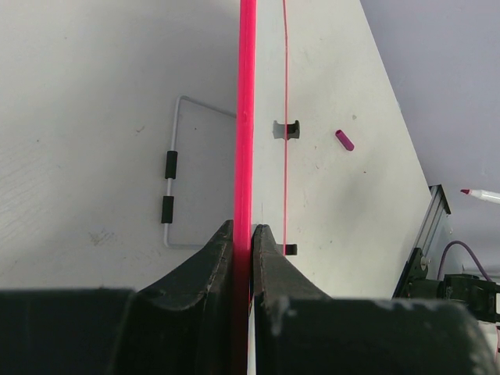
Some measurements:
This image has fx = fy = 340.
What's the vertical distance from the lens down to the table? It's 296 millimeters up.
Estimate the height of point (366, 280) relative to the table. It's 0 millimeters up.
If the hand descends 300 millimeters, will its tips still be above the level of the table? no
